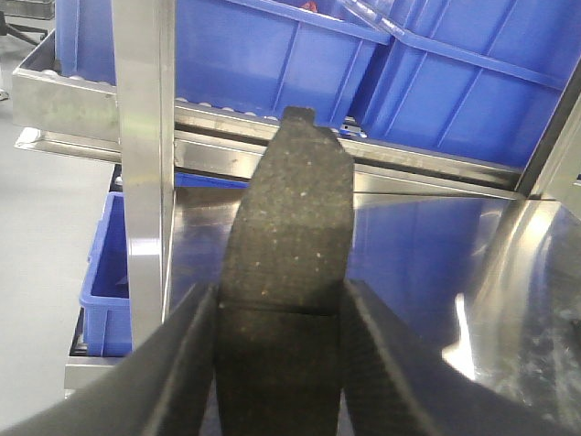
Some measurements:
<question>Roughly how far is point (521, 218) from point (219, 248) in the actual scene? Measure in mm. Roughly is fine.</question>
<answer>461 millimetres</answer>
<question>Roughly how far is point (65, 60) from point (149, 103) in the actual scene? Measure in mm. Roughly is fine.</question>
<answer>187 millimetres</answer>
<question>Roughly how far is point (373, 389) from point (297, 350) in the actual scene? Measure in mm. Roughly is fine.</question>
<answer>34 millimetres</answer>
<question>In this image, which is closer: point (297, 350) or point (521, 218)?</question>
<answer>Point (297, 350)</answer>
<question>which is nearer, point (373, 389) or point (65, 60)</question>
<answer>Point (373, 389)</answer>
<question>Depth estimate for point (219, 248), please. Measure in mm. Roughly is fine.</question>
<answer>524 millimetres</answer>
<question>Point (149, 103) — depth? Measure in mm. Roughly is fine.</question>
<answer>524 millimetres</answer>
